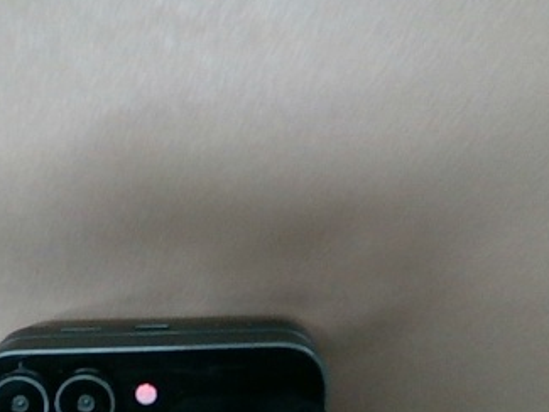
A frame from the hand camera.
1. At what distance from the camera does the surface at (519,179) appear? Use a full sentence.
The distance between the lens and the surface at (519,179) is 14.8 centimeters.
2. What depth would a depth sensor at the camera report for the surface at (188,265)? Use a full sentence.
The distance between the lens and the surface at (188,265) is 14.5 centimeters.
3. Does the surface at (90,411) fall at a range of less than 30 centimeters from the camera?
yes
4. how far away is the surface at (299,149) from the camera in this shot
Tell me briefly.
The camera depth at the surface at (299,149) is 14.3 centimeters.
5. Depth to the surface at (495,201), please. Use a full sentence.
Looking through the camera, the surface at (495,201) is about 14.8 centimeters away.
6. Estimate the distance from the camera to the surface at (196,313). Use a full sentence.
The z-distance from the camera to the surface at (196,313) is 14.6 centimeters.
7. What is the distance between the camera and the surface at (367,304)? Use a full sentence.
In this image, the depth of the surface at (367,304) is roughly 14.9 centimeters.
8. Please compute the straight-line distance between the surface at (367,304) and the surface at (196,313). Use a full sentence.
The Euclidean distance from the surface at (367,304) to the surface at (196,313) measures 3.8 centimeters.
